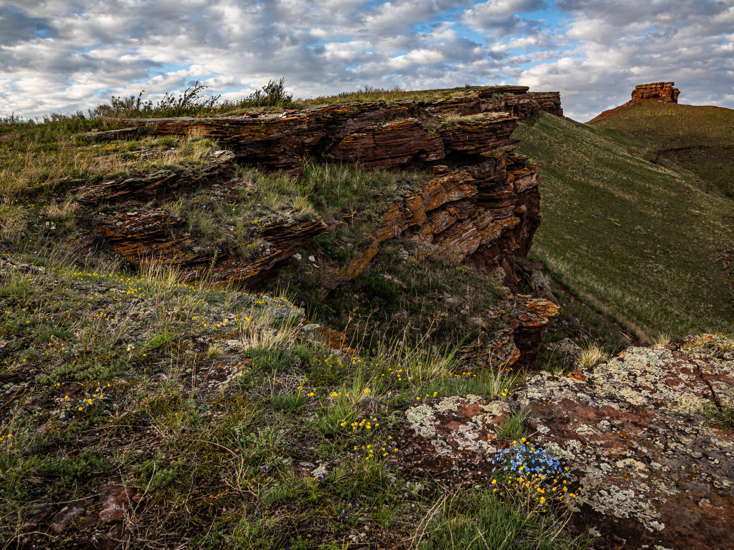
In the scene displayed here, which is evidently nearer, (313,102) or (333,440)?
(333,440)

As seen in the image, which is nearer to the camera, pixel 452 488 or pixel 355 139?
pixel 452 488

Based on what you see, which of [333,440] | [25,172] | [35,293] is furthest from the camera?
[25,172]

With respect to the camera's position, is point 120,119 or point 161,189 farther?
point 120,119

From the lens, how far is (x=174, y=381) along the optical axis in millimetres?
3094

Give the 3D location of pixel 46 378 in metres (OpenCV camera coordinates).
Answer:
(-2.70, 0.87, 2.90)

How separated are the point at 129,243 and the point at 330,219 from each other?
17.1ft

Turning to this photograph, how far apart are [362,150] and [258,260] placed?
7118mm

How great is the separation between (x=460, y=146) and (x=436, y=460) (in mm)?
13912

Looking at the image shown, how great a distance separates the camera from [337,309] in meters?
8.58

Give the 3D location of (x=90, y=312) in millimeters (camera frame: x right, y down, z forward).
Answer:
(-3252, 440, 4025)

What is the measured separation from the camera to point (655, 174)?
149 ft

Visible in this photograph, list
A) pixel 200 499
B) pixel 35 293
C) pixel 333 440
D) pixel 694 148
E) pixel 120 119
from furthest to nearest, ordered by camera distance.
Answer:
pixel 694 148, pixel 120 119, pixel 35 293, pixel 333 440, pixel 200 499

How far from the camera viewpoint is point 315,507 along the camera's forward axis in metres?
2.07

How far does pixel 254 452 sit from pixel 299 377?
1116 millimetres

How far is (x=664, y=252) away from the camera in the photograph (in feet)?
97.4

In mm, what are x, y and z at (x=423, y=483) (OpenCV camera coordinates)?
(382, 1417, 2313)

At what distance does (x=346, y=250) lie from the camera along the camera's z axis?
9.63 meters

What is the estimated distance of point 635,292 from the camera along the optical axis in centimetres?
2391

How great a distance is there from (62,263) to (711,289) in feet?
120

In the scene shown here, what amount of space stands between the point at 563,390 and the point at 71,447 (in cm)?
411

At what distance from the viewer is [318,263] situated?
9.03 meters

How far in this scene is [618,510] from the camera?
6.89 ft
